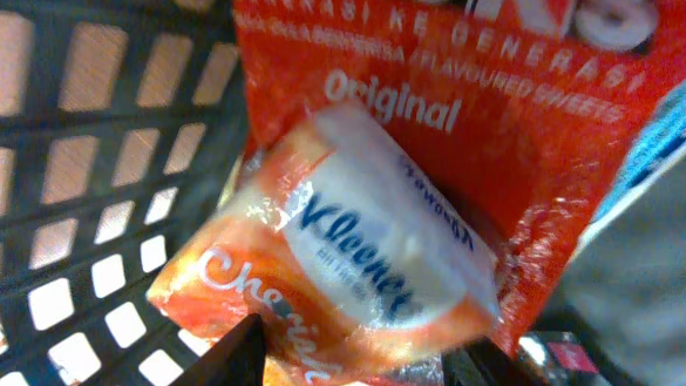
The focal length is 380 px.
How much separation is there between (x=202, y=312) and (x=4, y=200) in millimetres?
82

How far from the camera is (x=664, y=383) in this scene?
14.4cm

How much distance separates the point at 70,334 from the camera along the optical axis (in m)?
0.16

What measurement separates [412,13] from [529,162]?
38 mm

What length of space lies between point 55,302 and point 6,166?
2.76 inches

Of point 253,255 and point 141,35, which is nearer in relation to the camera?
point 253,255

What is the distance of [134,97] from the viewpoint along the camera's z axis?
136mm

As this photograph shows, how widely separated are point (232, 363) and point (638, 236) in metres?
0.14

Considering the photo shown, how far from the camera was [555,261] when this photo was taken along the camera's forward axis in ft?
0.28

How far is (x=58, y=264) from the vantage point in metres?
0.16

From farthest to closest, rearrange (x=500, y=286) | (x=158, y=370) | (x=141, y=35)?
(x=158, y=370) → (x=141, y=35) → (x=500, y=286)

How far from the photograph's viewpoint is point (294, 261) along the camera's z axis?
0.239ft

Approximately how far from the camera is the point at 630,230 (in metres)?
0.13

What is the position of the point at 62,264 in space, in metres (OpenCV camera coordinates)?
(-0.115, 0.029, 0.159)

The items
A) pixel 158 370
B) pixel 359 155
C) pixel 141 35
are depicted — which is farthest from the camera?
pixel 158 370

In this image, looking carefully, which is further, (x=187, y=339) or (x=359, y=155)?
(x=187, y=339)

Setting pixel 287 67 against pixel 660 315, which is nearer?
pixel 287 67

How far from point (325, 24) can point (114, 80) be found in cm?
8.3

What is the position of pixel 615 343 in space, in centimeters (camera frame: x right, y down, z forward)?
(11.0, 6.0, 14.7)

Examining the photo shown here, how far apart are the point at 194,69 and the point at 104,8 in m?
0.04

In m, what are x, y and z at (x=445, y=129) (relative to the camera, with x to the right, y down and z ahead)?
(0.021, -0.013, 0.079)

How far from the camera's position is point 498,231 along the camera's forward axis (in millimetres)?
83

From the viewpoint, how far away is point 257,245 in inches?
2.99
